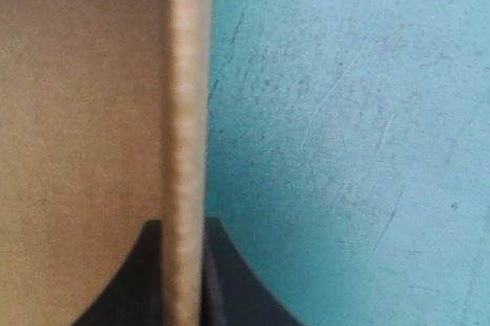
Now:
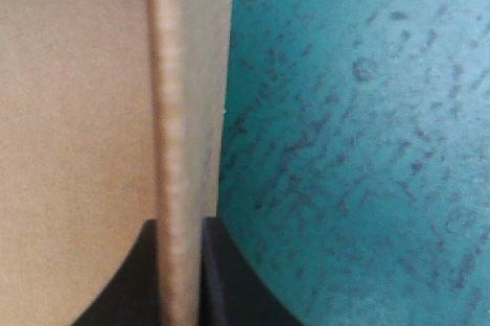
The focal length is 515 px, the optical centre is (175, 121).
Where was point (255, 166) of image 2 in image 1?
hidden
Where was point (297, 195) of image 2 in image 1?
hidden
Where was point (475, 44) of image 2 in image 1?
hidden
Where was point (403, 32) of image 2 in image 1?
hidden
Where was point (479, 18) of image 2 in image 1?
hidden
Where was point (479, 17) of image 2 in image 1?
hidden
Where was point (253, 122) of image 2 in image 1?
hidden
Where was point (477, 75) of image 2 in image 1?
hidden
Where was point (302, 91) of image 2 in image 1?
hidden
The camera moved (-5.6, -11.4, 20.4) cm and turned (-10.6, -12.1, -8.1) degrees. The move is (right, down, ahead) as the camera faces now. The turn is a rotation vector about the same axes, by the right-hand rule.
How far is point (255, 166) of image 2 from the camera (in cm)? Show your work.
Same point in image 1: hidden, so can't triangulate
Depth by eye ≈ 21.9 cm
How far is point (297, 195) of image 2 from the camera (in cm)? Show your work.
Same point in image 1: hidden, so can't triangulate
Depth by eye ≈ 21.0 cm
